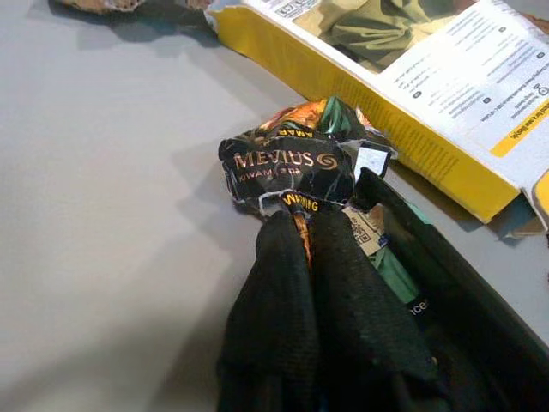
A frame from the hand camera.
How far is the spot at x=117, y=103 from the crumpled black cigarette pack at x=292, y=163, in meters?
0.086 meters
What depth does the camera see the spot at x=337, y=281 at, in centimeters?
6.7 centimeters
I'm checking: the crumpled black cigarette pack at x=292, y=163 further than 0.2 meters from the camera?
no
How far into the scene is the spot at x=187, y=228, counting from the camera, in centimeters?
10.9 centimeters
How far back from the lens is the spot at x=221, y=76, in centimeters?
17.4 centimeters
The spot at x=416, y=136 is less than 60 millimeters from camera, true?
no
